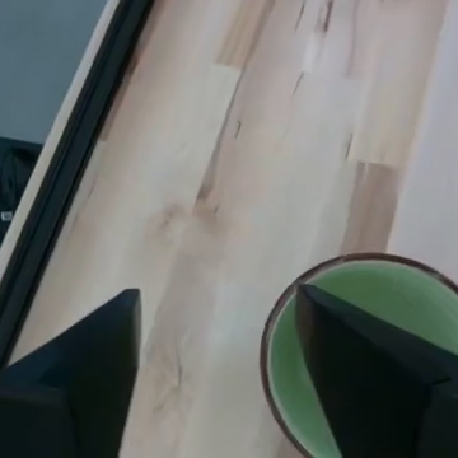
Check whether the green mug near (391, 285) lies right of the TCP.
Yep.

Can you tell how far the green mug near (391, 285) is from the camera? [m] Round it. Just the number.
0.16

